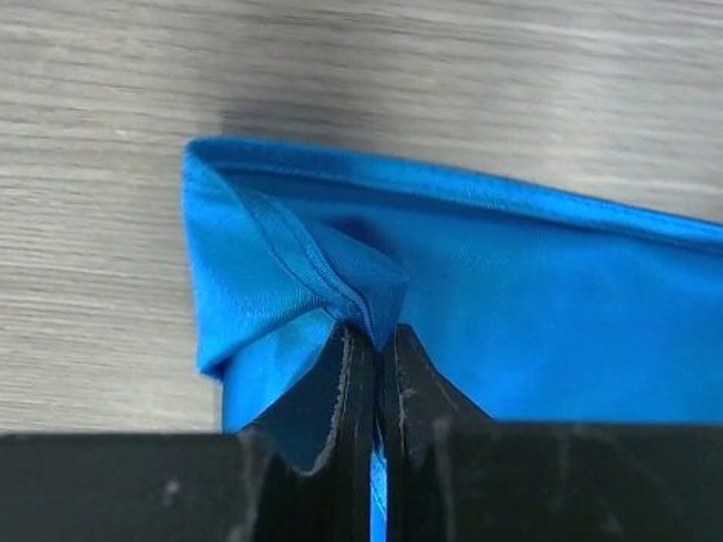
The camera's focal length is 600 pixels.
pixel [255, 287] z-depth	15.0 centimeters
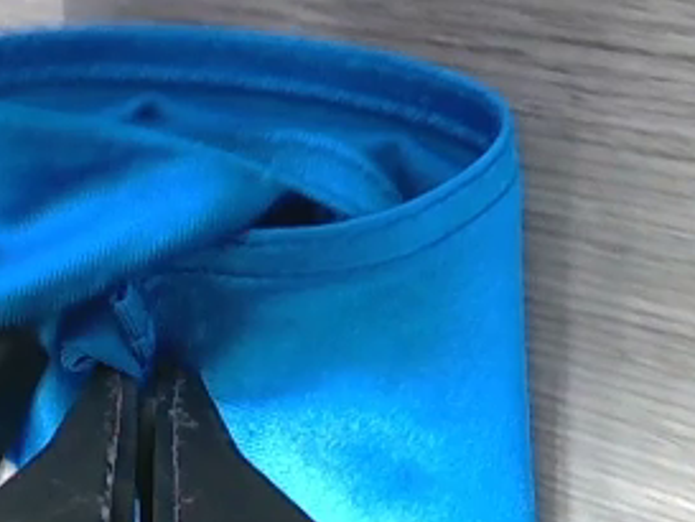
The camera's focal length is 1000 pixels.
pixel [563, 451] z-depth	15.2 centimeters
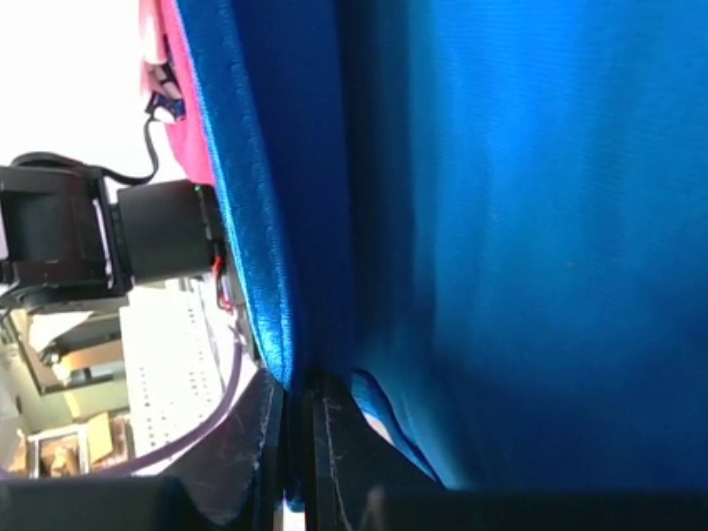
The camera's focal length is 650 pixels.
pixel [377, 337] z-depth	16.5 centimeters
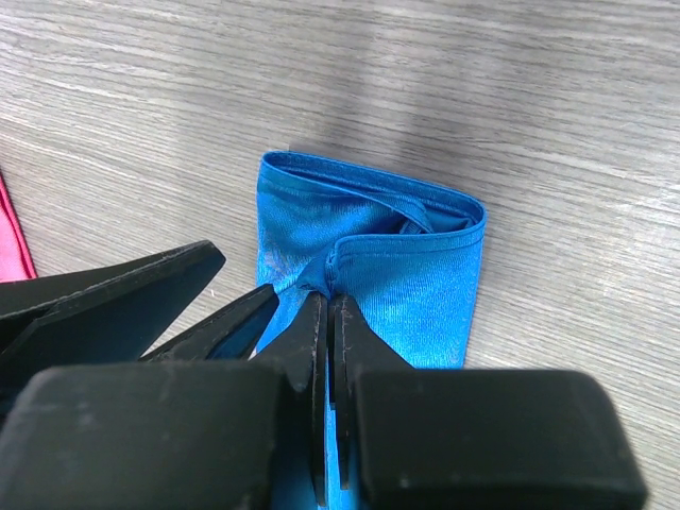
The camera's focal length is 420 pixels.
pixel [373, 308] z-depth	14.3 centimeters
